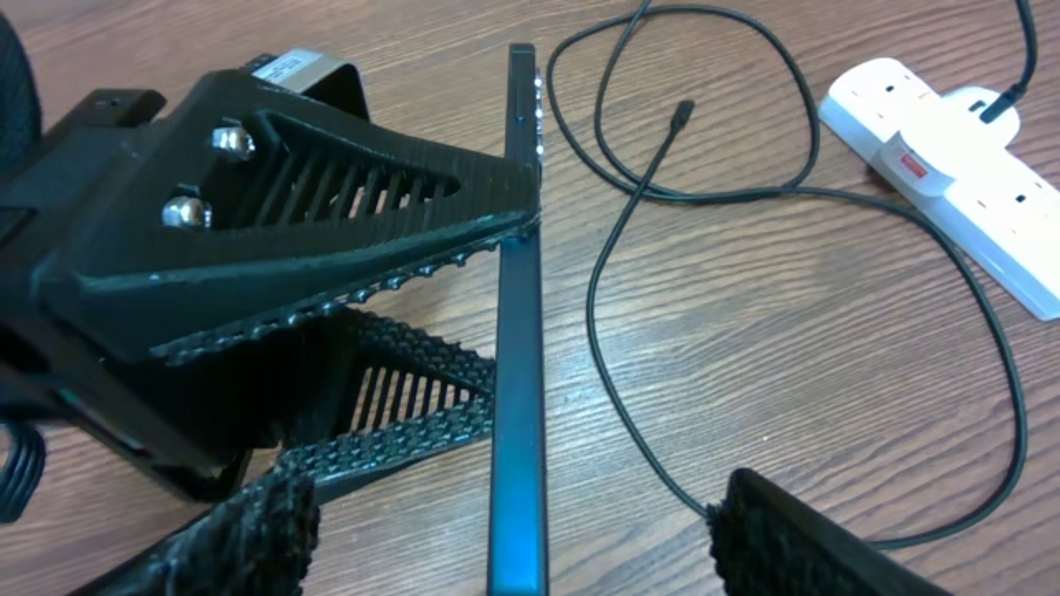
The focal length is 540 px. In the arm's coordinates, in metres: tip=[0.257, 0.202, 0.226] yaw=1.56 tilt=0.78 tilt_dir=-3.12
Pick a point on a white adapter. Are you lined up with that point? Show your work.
White adapter: at (915, 131)
Going straight down, the gripper lands at: (524, 493)
Gap right in the picture ≈ 0.235 m
Gap up in the picture ≈ 0.212 m
Picture right, in the arm's axes = (cos(yaw), sin(yaw)) = (cos(1.56), sin(1.56)) = (0.011, 1.000)
Picture up, in the arm's axes = (-sin(yaw), cos(yaw)) = (-1.000, 0.011)
Move = gap right × picture right + gap up × picture up = 0.235 × (0.011, 1.000) + 0.212 × (-1.000, 0.011) = (-0.209, 0.237) m
New position = tip + move = (0.257, 0.202) + (-0.209, 0.237) = (0.048, 0.439) m
Length of the move = √((-0.209)² + 0.237²) = 0.316 m
Lined up (within 0.02 m)? 0.316 ≥ 0.02, so no
